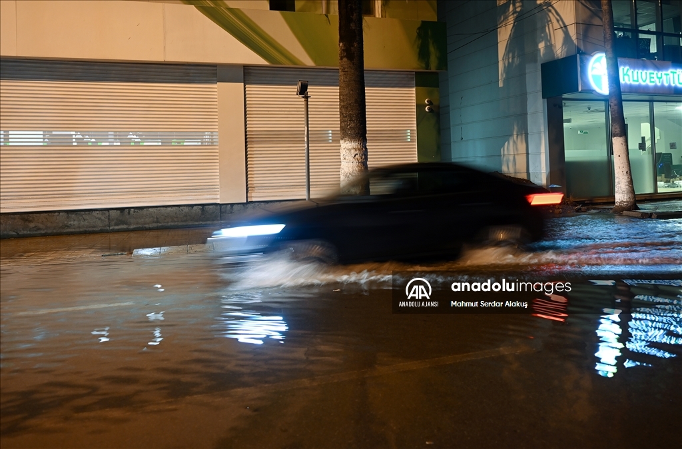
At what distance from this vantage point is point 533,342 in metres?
5.16

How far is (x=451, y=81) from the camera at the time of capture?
24.3m

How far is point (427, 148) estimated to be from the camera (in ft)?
61.1

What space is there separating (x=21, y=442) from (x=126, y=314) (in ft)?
10.0

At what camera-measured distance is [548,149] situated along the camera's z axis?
19.0 metres

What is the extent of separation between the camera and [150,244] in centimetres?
1263

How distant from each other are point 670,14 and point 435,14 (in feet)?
28.3

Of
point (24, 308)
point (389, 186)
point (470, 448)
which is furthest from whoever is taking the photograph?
point (389, 186)

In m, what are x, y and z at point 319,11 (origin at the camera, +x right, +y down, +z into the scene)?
(-0.61, -6.00, 17.11)

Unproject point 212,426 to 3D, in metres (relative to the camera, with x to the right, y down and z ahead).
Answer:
(-0.77, 1.21, 3.62)

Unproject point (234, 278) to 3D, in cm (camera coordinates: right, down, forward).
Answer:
(-148, 75, 848)

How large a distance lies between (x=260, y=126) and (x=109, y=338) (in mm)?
11954

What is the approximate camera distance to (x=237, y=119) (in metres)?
16.5

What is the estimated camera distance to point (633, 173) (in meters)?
20.7

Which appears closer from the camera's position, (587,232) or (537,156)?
(587,232)

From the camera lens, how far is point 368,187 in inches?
324

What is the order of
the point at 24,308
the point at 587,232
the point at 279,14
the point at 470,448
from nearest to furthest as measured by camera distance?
1. the point at 470,448
2. the point at 24,308
3. the point at 587,232
4. the point at 279,14

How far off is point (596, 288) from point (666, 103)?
56.2 feet

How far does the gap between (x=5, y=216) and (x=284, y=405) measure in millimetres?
13424

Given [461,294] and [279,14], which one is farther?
[279,14]

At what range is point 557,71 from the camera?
18.5 meters

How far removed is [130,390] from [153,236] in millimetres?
10233
